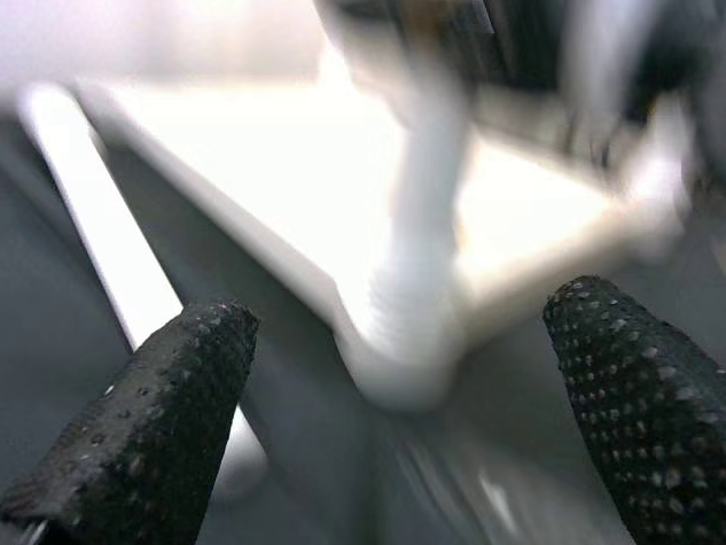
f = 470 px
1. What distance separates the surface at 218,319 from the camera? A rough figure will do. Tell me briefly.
The depth of the surface at 218,319 is 3 inches.
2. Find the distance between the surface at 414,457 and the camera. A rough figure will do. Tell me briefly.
In this image, the depth of the surface at 414,457 is roughly 8 inches.
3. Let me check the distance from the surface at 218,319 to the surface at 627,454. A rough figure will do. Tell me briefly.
Taking depth into account, the surface at 218,319 and the surface at 627,454 are 3 inches apart.
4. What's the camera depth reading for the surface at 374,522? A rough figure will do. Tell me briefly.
The distance from the camera to the surface at 374,522 is 7 inches.
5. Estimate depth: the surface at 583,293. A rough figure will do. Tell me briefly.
In this image, the depth of the surface at 583,293 is roughly 4 inches.
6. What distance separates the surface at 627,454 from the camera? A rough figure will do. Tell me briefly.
The z-distance from the camera to the surface at 627,454 is 3 inches.
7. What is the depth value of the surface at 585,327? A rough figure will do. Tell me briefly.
From the viewpoint of this photo, the surface at 585,327 is 3 inches away.
